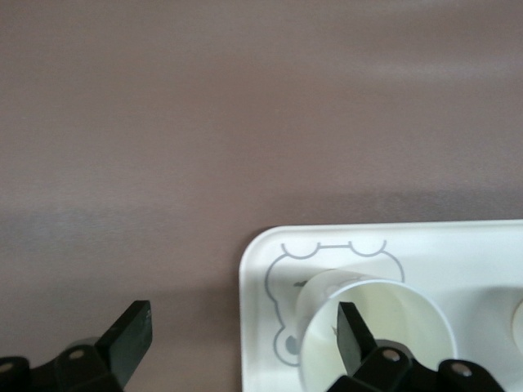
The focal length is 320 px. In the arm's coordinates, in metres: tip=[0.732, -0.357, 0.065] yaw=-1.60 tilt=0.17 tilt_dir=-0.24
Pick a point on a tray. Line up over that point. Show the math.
Tray: pixel (466, 265)
Spot straight below the gripper: (247, 293)
Gap right in the image ~ 0.166 m
Gap up in the image ~ 0.015 m
Image right, in the arm's axes = (cos(yaw), sin(yaw)) = (cos(-1.60), sin(-1.60)) = (-0.029, -1.000)
Image up, in the arm's axes = (-sin(yaw), cos(yaw)) = (1.000, -0.029)
Move = gap right * image right + gap up * image up = 0.166 * (-0.029, -1.000) + 0.015 * (1.000, -0.029) = (0.010, -0.166) m
New position = tip + move = (0.732, -0.357) + (0.010, -0.166) = (0.742, -0.523) m
Distance to move = sqrt(0.010**2 + (-0.166)**2) = 0.166 m
Lined up before moving (within 0.02 m)? 0.166 >= 0.02, so no
